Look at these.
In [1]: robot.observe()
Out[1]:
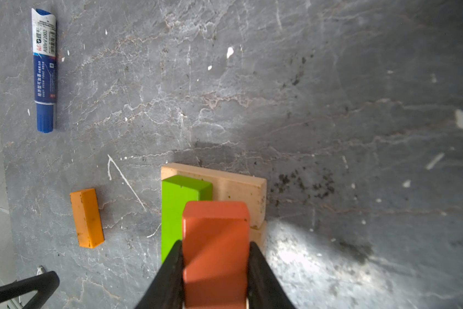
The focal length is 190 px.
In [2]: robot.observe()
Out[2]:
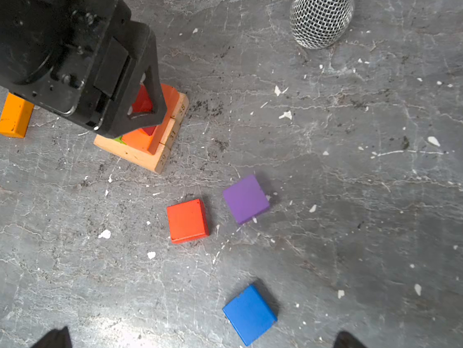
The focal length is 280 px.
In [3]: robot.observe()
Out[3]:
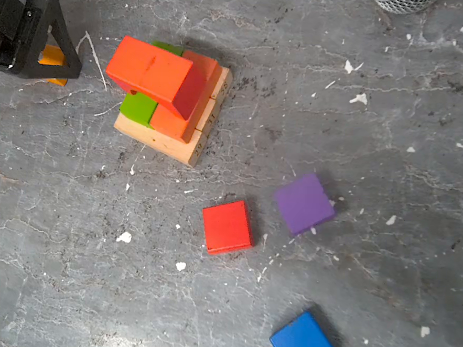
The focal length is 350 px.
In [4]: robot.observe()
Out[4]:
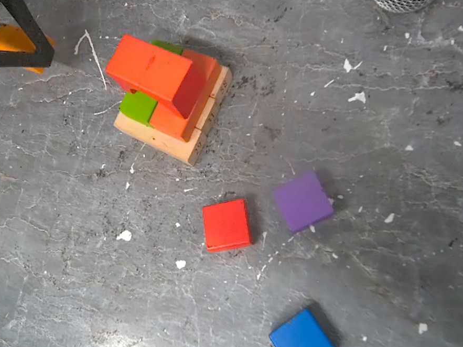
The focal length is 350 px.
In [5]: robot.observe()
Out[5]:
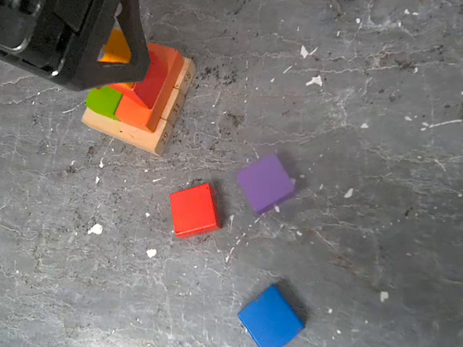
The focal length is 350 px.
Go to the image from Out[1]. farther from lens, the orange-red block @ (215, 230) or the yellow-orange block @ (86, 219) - the yellow-orange block
